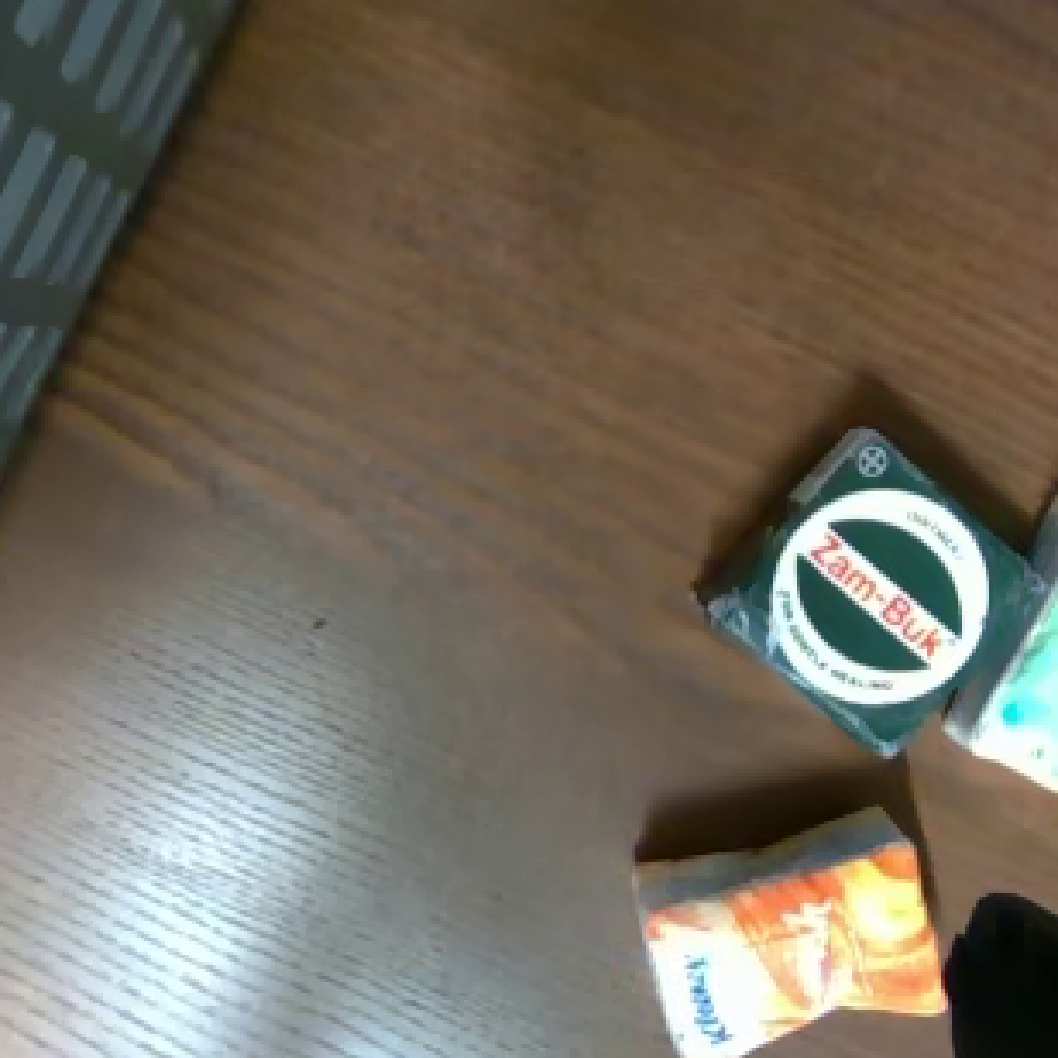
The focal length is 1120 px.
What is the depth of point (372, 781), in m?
0.33
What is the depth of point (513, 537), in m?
0.32
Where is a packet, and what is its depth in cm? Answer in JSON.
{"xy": [784, 925], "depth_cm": 28.9}
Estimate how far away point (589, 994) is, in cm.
33.2
